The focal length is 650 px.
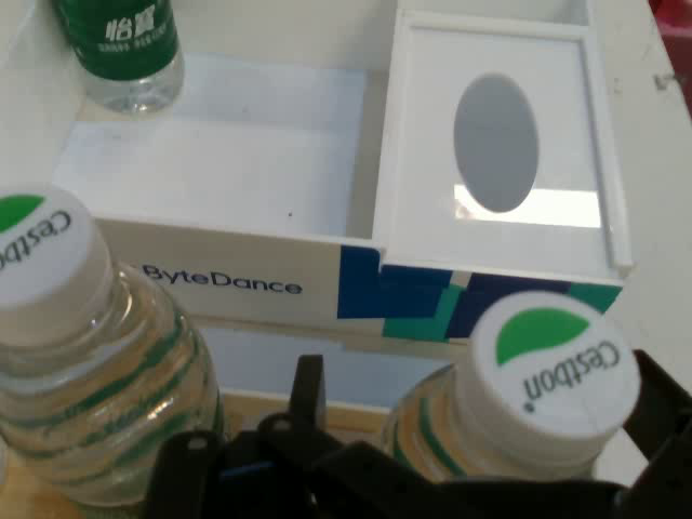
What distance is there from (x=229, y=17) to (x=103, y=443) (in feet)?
1.057

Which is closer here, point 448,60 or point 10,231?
point 10,231

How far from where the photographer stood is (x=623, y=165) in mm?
408

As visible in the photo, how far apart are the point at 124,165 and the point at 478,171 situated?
21.4 centimetres

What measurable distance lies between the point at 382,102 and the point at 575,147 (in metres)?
0.154

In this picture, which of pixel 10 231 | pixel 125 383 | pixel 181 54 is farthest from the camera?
pixel 181 54

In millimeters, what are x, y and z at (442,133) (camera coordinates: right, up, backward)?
(45, 59, -308)

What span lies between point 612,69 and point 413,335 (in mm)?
257

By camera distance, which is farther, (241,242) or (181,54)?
(181,54)

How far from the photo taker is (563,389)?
0.128 metres

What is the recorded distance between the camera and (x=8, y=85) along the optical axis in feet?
1.104

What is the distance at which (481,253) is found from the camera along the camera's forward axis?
0.904 ft

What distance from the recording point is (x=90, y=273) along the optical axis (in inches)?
5.29

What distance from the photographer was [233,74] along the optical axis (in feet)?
1.432

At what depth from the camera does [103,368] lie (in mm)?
154

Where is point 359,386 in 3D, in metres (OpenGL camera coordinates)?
(0.006, -0.063, -0.321)

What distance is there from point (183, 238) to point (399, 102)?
12.2 cm

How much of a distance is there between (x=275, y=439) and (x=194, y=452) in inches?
0.60

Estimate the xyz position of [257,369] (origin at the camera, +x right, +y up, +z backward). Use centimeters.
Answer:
(-4.4, -5.5, -32.4)

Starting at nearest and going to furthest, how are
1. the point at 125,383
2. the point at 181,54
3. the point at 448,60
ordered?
the point at 125,383
the point at 448,60
the point at 181,54

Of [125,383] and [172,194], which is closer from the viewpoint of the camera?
[125,383]

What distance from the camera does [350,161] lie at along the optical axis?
39.8cm

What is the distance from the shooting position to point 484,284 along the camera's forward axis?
27.7 centimetres
